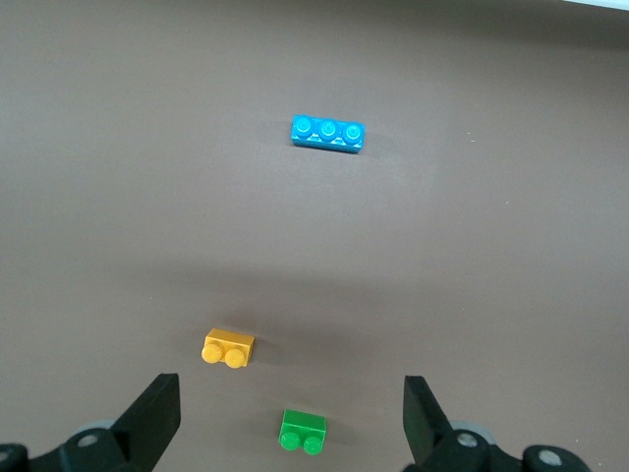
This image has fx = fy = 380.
Query: Assuming the gripper stays put, which way should the blue three-stud brick at column 326, row 133 be moved to align with it? Answer left or right.
Result: Left
Query: To avoid the green brick at column 302, row 430, does the gripper need to move down or up in the image?
Result: Up
Query: Compared to the blue three-stud brick at column 326, row 133, does the yellow block at column 230, row 348 lie to the left or the right in this wrist-camera image?
Result: Left
